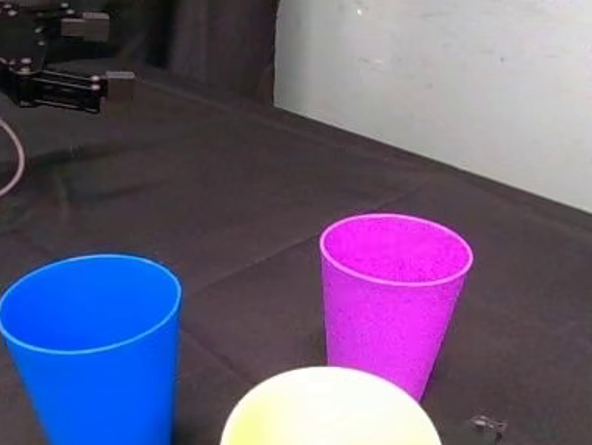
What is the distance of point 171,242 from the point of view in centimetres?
42.6

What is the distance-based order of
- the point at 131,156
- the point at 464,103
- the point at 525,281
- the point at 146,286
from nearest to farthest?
the point at 146,286 → the point at 525,281 → the point at 131,156 → the point at 464,103

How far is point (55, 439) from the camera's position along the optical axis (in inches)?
8.54

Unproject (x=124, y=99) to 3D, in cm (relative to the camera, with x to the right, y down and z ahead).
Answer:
(-11.4, -8.1, 41.7)

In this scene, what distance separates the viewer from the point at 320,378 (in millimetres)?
170

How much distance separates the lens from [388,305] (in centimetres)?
23.6

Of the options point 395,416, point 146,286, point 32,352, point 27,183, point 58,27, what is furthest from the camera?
point 27,183

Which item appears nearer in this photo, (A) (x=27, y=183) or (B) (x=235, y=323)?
(B) (x=235, y=323)

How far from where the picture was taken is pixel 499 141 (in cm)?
82.4

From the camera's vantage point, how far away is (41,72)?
393 millimetres

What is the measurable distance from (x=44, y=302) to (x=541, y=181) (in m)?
0.698

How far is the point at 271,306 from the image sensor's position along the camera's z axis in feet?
1.182

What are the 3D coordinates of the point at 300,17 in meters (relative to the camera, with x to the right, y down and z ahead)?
(0.007, -0.325, 1.026)

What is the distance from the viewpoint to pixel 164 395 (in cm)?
22.1

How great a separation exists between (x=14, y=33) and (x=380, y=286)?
0.312 m

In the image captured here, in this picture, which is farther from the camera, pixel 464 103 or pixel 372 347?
pixel 464 103

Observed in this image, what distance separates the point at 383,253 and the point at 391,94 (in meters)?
0.674

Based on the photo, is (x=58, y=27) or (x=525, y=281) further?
(x=58, y=27)

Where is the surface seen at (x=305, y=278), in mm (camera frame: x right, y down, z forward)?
(6, 36, 390)

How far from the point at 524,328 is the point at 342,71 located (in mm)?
707

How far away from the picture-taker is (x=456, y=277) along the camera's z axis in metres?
0.238

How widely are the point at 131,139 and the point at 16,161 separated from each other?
0.111 m

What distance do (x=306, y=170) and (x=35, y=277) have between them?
1.140 feet
